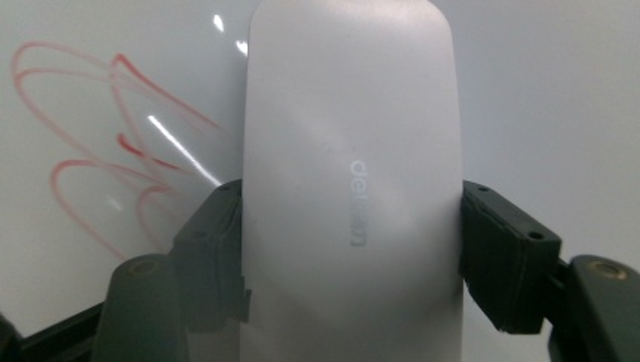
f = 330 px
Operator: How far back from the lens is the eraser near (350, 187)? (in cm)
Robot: Depth: 8.0 centimeters.
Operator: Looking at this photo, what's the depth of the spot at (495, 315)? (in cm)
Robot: 7.2 centimeters.
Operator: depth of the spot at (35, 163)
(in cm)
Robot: Around 11.0 centimeters.
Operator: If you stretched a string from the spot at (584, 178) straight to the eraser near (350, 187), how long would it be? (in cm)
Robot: It comes to 11.1 centimeters.
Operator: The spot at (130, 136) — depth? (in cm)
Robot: Somewhere near 11.4 centimeters.
